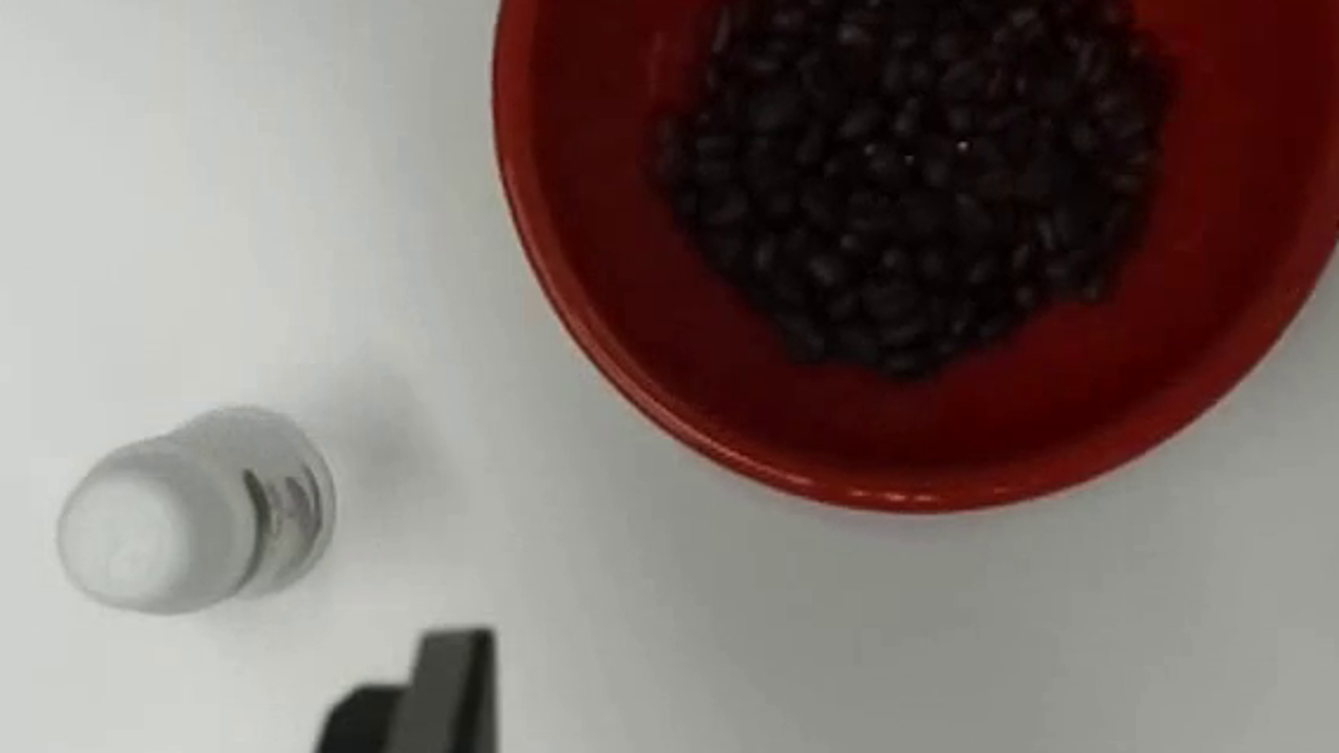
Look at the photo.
How much is the width of the seasoning bottle (cm)? Answer in JSON.
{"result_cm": 3.4}
